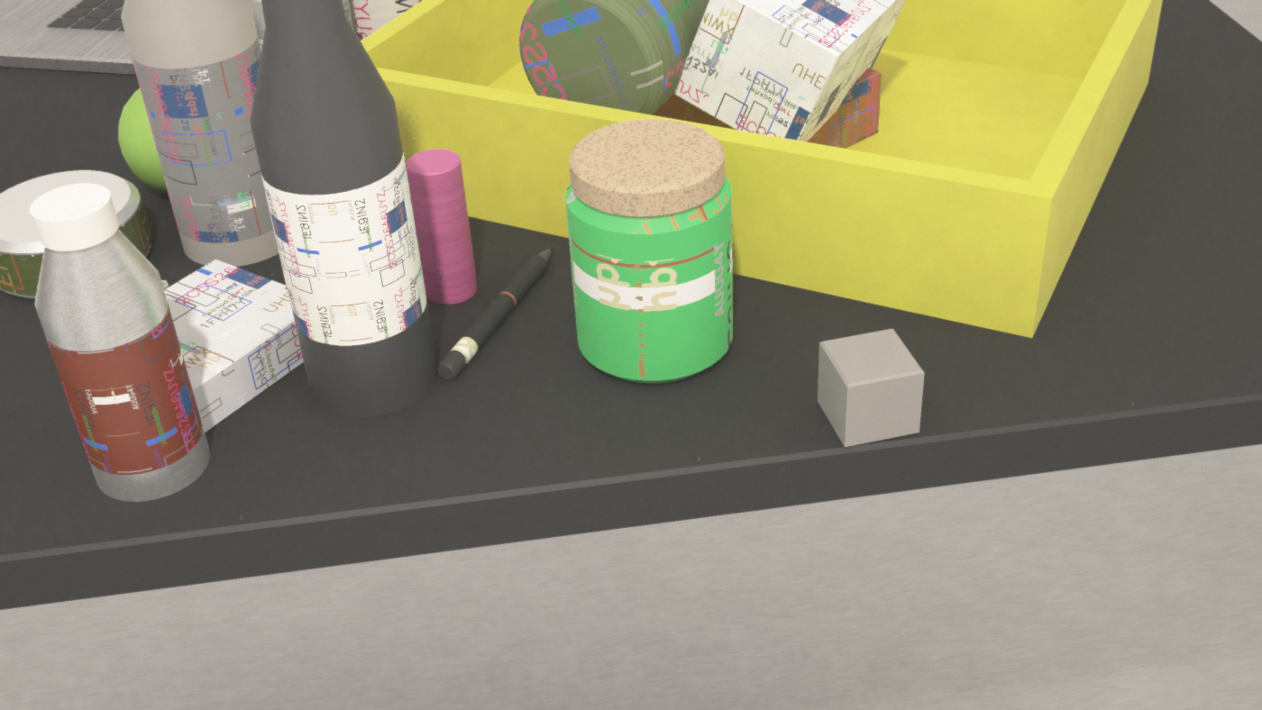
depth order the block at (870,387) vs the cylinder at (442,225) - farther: the cylinder
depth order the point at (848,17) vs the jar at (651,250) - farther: the point at (848,17)
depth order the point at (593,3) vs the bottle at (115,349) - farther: the point at (593,3)
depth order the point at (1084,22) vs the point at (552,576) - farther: the point at (552,576)
